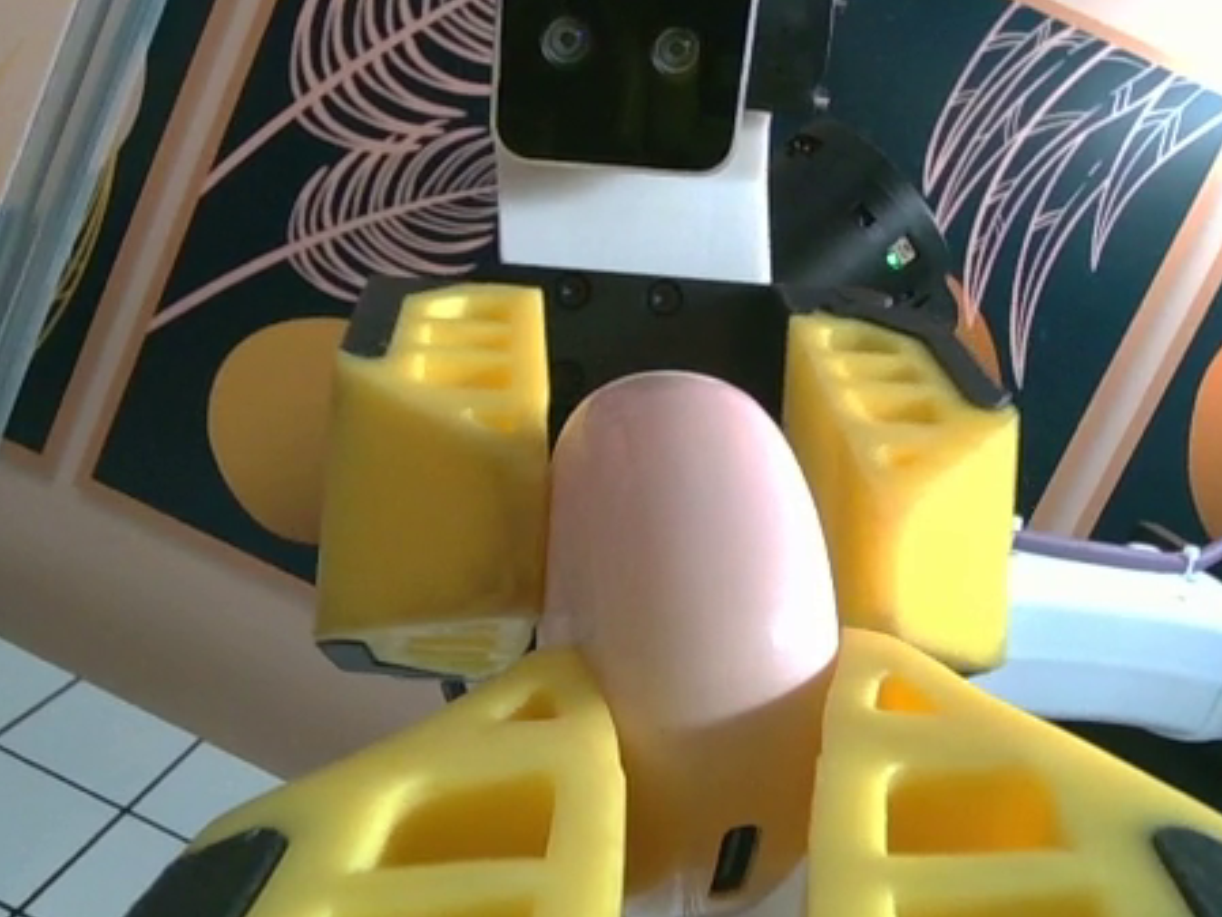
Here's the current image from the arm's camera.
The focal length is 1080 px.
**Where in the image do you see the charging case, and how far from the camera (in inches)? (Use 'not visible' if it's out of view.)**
(687,613), 3.3 inches

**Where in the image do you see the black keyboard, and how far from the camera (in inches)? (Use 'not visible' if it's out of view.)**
not visible

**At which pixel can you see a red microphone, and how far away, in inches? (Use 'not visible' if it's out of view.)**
not visible

